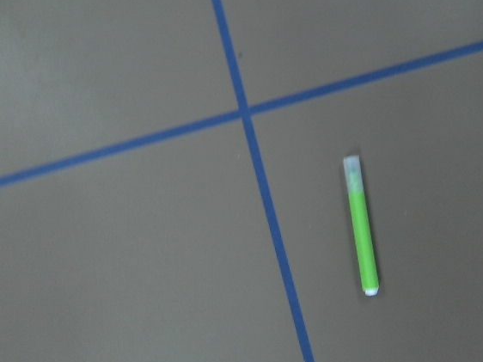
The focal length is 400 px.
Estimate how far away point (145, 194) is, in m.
0.423
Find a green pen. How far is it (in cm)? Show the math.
Position in the image: (352, 166)
Opposite edges: (350, 155), (371, 295)
Size in the image = √((371 - 350)² + (295 - 155)²) = 142 px
True size ≈ 14.0 cm
Depth = focal length × true size / size in the image = 400 × 14.0 / 142 = 39.4 cm
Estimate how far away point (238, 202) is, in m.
0.417
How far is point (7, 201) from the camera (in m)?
0.431
